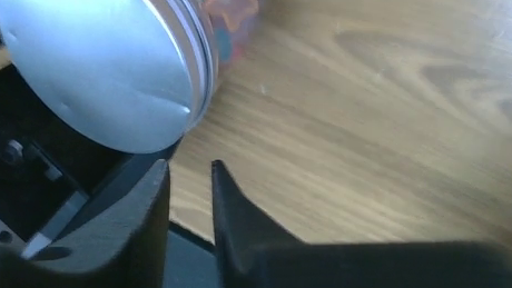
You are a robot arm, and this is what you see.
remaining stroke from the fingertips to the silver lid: 2.4 cm.
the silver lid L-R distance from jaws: 2.5 cm left.
